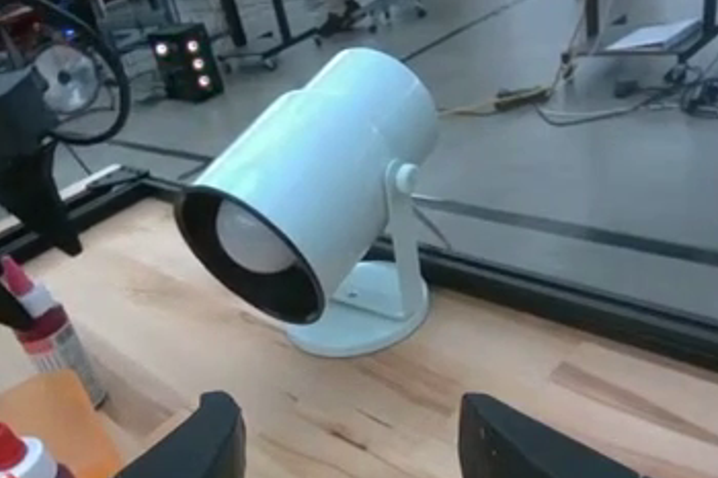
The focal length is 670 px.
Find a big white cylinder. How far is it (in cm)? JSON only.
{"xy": [298, 175], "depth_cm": 35.9}
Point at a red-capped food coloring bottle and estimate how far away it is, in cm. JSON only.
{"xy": [52, 343], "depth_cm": 42.8}
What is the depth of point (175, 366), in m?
0.485
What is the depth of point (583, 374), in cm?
37.2
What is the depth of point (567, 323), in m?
0.409
